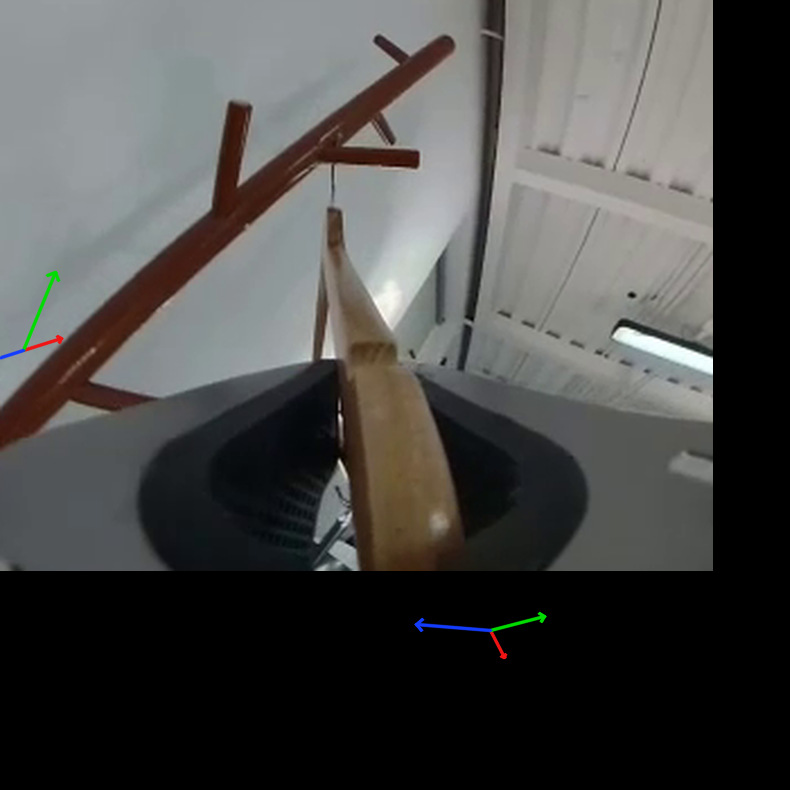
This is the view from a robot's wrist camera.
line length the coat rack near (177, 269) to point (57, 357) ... 10.6cm
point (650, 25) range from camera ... 82.0cm
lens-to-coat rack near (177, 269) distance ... 23.6cm
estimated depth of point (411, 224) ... 124.2cm
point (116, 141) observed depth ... 35.0cm
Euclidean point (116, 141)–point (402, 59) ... 39.3cm
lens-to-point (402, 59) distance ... 38.4cm
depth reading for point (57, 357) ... 19.6cm
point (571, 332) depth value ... 267.5cm
